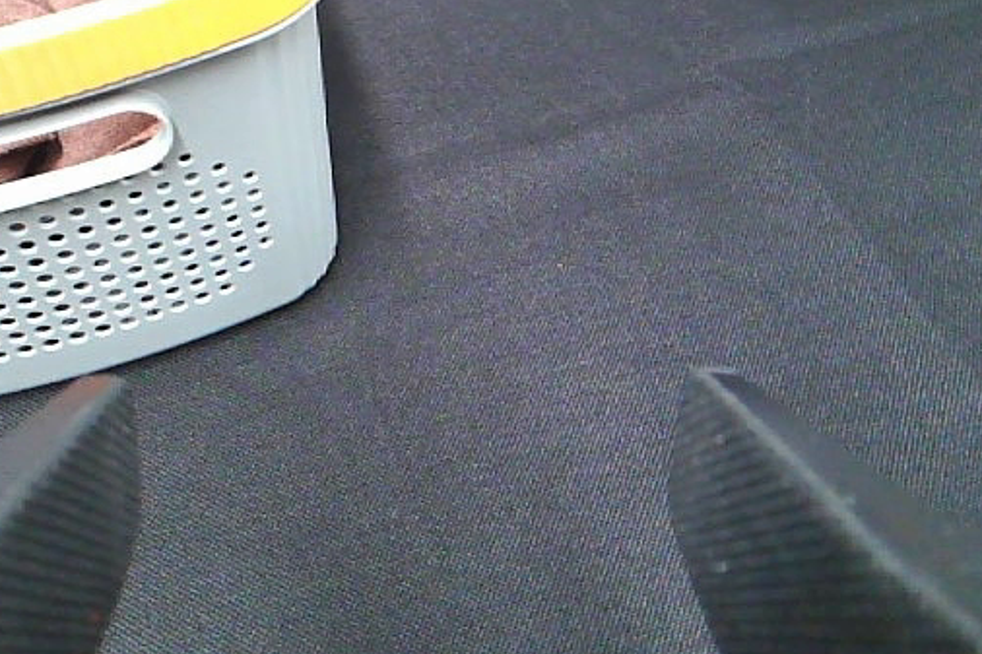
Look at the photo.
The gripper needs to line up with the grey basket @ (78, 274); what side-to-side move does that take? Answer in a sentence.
The lateral shift required before the jaws line up with the grey basket @ (78, 274) is 11.6 centimeters to the left.
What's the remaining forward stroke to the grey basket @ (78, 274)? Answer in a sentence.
The grey basket @ (78, 274) lies ahead of the gripper tips, along the gripper axis, by 22.0 centimeters.
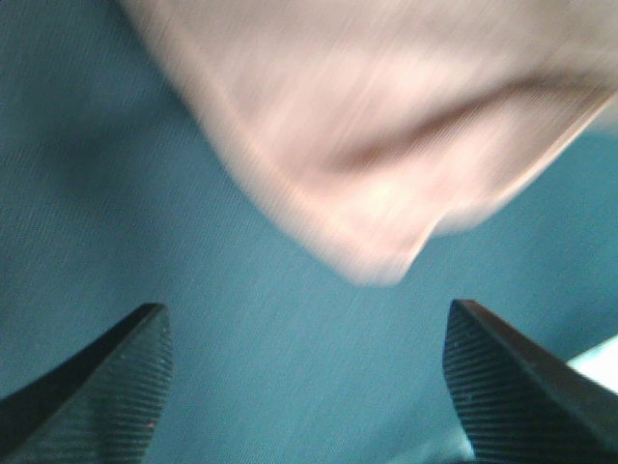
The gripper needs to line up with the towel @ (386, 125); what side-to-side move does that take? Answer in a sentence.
The lateral shift required before the jaws line up with the towel @ (386, 125) is 4.8 centimeters to the right.
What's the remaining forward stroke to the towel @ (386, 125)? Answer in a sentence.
The towel @ (386, 125) lies ahead of the gripper tips, along the gripper axis, by 17.0 centimeters.
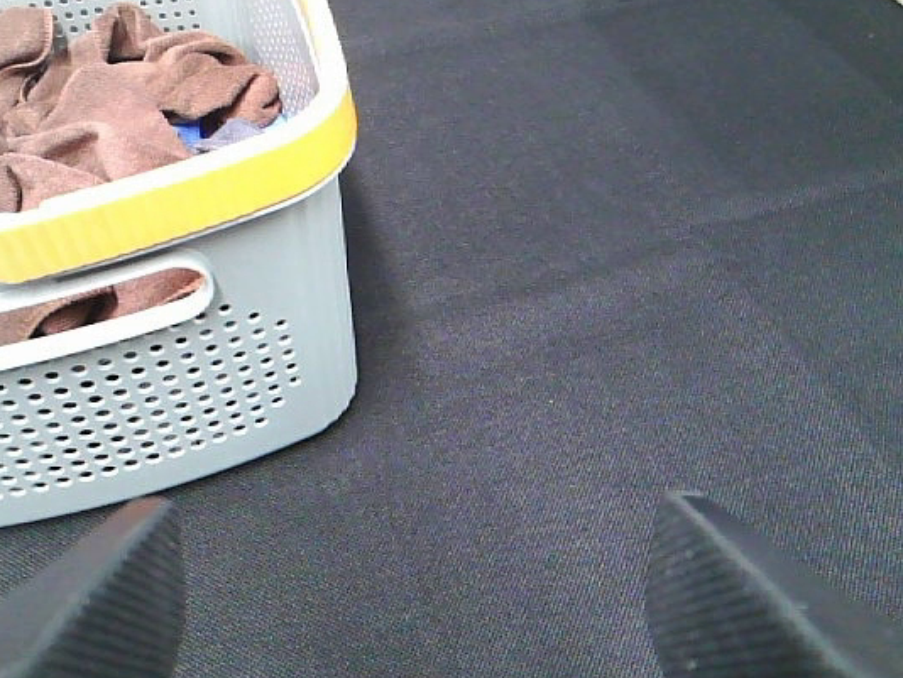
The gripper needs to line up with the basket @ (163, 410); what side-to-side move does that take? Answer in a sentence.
The lateral shift required before the jaws line up with the basket @ (163, 410) is 10.5 centimeters to the left.
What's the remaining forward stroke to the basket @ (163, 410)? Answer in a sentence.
The basket @ (163, 410) lies ahead of the gripper tips, along the gripper axis, by 22.6 centimeters.
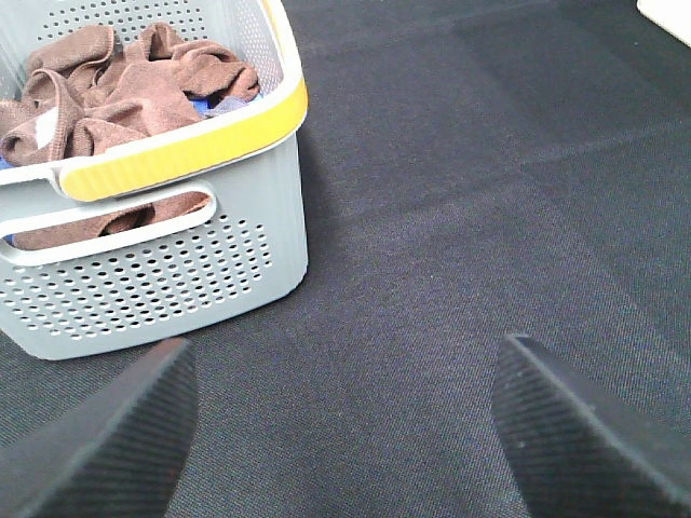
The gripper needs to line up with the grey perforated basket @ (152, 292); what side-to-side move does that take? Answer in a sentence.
The lateral shift required before the jaws line up with the grey perforated basket @ (152, 292) is 12.5 centimeters to the left.
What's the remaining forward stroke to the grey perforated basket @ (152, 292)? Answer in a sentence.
The grey perforated basket @ (152, 292) lies ahead of the gripper tips, along the gripper axis, by 22.3 centimeters.
